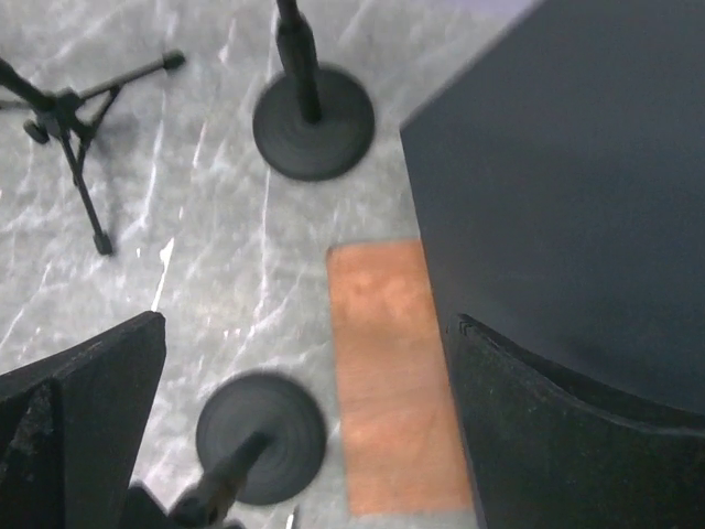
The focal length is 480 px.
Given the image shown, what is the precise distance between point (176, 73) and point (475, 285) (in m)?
0.34

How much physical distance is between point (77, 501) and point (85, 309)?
0.37m

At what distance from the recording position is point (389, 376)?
0.40 metres

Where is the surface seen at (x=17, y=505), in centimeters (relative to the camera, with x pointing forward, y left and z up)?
(7.5, 5.6, -4.0)

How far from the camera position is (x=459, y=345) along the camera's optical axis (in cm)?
13.4

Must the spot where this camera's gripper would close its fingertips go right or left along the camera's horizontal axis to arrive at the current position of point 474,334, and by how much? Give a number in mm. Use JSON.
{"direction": "right", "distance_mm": 46}

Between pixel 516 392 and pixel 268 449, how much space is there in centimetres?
33.0

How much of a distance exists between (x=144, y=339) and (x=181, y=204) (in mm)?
324

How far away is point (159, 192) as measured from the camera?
1.404 feet

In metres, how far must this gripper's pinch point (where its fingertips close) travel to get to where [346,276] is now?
0.26

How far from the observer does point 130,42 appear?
445 mm

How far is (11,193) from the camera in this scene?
42.7 centimetres

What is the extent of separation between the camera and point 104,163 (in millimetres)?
431

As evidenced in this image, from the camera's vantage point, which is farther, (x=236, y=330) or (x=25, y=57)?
(x=25, y=57)

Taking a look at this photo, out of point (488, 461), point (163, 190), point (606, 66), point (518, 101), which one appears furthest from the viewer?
point (163, 190)

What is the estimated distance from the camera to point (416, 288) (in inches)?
16.00

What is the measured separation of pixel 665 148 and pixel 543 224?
0.247 feet

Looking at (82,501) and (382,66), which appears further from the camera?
(382,66)

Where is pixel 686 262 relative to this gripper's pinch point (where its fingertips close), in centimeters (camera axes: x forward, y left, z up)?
(5.9, -15.5, 1.9)

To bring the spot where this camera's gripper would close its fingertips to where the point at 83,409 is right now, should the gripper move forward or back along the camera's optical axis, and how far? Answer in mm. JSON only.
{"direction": "back", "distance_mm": 53}

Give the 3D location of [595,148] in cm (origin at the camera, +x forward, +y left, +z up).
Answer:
(23.9, -11.8, 5.7)

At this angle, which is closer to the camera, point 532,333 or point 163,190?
point 532,333

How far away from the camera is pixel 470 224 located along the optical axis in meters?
0.33

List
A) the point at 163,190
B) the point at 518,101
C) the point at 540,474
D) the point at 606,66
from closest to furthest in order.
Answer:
the point at 540,474, the point at 606,66, the point at 518,101, the point at 163,190

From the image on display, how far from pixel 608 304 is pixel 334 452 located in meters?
0.25

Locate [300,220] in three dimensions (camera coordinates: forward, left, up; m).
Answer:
(0.426, 0.048, 0.039)

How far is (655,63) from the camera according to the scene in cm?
20.8
